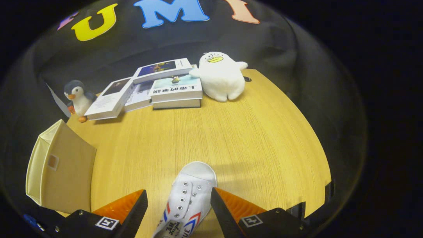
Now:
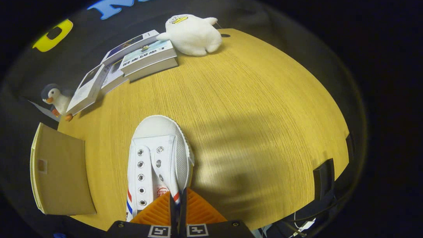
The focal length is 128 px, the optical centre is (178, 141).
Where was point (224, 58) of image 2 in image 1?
[240, 108]
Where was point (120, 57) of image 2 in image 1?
[150, 80]
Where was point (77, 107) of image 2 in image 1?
[98, 115]
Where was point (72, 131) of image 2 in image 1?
[84, 134]
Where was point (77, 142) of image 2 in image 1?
[90, 148]
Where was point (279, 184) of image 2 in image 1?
hidden
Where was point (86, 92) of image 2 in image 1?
[110, 104]
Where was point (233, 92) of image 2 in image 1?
[240, 144]
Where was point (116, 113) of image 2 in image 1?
[136, 136]
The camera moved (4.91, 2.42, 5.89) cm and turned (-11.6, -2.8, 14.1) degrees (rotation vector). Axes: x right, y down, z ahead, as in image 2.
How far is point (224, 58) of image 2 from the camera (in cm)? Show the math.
Match in image 1: (240, 108)
Lens distortion: too large to triangulate
Estimated depth ≈ 26.5 cm
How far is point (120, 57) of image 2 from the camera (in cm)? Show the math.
Match in image 1: (150, 80)
Lens distortion: too large to triangulate
Estimated depth ≈ 31.9 cm
